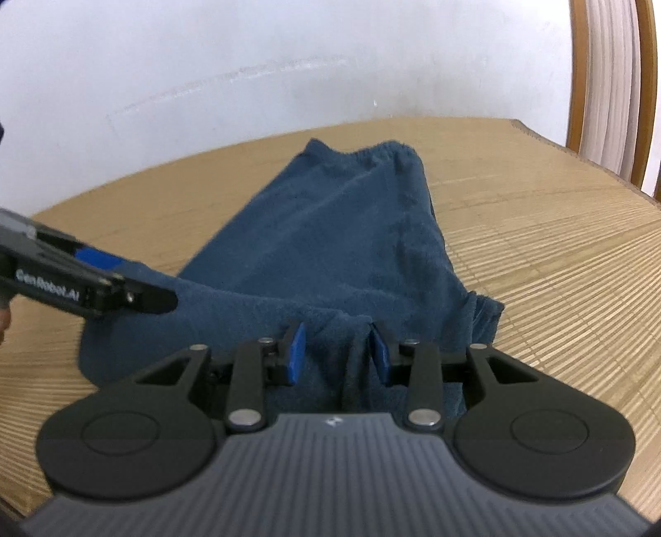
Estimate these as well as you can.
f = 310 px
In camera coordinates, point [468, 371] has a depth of 3.5 inches.
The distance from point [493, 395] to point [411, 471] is 1.3 inches.
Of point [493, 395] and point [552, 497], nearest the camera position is point [552, 497].
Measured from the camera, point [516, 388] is 2.6 inches away.
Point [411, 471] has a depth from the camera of 1.8 inches.
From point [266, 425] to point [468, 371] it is 2.5 inches.
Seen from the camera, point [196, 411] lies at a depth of 2.4 inches.
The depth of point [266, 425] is 2.4 inches.
